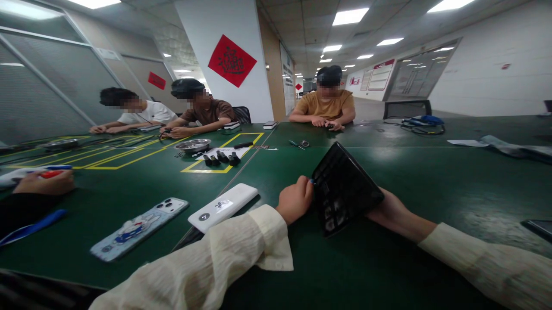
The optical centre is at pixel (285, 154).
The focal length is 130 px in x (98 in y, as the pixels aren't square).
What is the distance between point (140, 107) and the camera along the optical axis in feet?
5.392

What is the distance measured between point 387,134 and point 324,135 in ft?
1.185

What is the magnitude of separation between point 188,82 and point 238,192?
1257 mm

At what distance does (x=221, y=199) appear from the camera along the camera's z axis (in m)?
0.323

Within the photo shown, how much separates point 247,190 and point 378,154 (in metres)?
0.559

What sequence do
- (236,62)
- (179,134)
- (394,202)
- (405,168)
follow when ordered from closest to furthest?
(394,202)
(405,168)
(179,134)
(236,62)

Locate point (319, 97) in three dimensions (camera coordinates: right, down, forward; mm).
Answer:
(319, -711, 1258)

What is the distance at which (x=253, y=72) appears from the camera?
2.525m

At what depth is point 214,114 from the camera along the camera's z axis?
1.319m

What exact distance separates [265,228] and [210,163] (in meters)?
0.433

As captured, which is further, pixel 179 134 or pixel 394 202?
pixel 179 134

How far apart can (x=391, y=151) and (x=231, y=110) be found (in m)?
1.285

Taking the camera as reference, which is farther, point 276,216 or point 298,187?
point 298,187

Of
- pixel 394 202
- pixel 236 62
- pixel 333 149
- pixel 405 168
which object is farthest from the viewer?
pixel 236 62

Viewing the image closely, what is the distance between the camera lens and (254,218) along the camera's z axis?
24.8cm

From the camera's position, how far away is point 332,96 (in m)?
1.135

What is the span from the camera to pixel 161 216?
30.9 cm

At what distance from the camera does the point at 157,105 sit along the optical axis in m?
1.609

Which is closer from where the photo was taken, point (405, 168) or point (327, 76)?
point (405, 168)

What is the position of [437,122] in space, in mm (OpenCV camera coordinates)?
(1026, -284, 904)

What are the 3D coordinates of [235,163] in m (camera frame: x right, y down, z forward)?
(-0.204, 0.047, 0.543)

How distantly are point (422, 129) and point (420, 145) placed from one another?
329 millimetres

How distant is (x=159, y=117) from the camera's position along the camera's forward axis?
1.594 m
